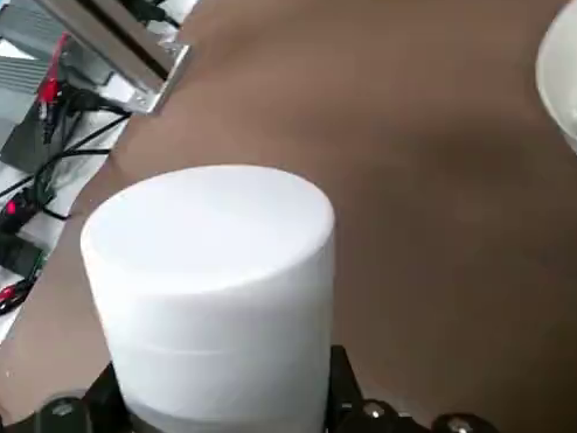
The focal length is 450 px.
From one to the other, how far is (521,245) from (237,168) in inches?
7.32

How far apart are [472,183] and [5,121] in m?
0.455

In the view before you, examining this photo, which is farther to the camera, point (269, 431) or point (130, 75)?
point (130, 75)

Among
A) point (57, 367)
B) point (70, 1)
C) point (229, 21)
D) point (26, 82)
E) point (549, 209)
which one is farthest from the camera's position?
point (26, 82)

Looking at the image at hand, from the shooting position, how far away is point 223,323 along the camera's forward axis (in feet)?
0.270

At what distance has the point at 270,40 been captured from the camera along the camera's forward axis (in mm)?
396

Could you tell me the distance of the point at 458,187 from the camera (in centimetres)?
27.1

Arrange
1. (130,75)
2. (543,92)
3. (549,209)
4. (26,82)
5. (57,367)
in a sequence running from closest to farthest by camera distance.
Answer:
1. (543,92)
2. (549,209)
3. (57,367)
4. (130,75)
5. (26,82)

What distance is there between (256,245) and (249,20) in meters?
0.382

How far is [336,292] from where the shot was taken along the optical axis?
11.06 inches

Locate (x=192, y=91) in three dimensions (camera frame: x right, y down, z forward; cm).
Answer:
(-9.0, -11.7, 41.8)

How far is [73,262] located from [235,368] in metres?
0.368

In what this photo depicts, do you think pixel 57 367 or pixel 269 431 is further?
pixel 57 367

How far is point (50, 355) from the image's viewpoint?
0.373 metres

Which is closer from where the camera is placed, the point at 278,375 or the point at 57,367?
the point at 278,375

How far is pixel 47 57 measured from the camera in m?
0.478

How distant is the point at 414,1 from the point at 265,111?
0.446 ft

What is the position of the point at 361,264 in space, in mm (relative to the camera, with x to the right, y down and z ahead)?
(44, 29, 280)

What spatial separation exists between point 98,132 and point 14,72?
15.0 centimetres

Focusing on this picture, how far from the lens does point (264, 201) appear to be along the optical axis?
4.09 inches

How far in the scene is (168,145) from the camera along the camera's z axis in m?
0.405

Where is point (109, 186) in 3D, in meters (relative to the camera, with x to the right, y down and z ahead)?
(-0.171, -0.029, 0.421)

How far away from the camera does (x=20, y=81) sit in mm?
478
